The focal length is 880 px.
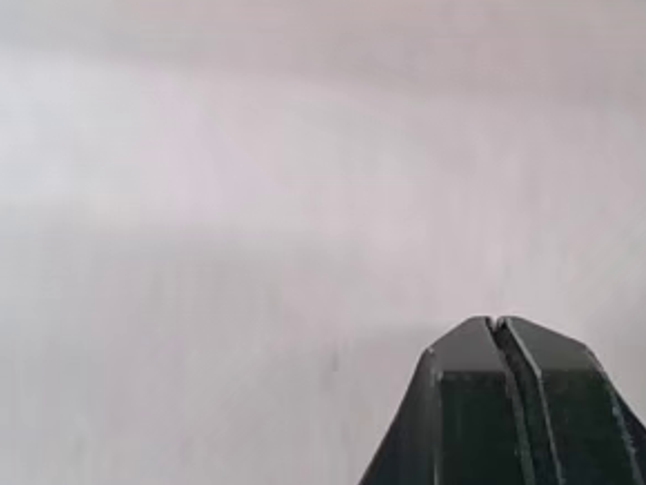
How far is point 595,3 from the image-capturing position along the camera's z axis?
4.90 inches

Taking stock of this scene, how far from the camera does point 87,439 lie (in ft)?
0.369

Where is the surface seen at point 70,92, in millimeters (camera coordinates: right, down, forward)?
(-36, -22, 134)

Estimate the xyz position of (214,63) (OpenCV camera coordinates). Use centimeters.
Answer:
(-1.5, -2.6, 13.2)

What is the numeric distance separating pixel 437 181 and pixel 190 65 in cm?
4.1

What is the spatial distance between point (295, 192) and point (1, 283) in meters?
0.042

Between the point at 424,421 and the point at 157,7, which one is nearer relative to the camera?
the point at 424,421

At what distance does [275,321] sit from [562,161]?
1.73 inches

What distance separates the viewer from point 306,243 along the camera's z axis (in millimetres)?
118

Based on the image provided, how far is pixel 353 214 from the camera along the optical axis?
11.9cm

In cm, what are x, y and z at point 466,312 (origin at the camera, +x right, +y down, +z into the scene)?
(1.9, 0.9, 11.1)

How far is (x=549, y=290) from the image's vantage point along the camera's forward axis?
0.110 m

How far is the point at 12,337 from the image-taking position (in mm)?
120

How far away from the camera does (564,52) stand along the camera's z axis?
123 millimetres

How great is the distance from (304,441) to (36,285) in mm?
43

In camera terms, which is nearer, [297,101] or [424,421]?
[424,421]

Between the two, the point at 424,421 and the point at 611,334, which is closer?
the point at 424,421

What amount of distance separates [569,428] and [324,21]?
0.081 meters

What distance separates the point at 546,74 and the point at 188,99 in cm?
5.1

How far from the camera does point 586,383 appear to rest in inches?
2.89

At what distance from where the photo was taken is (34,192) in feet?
0.422
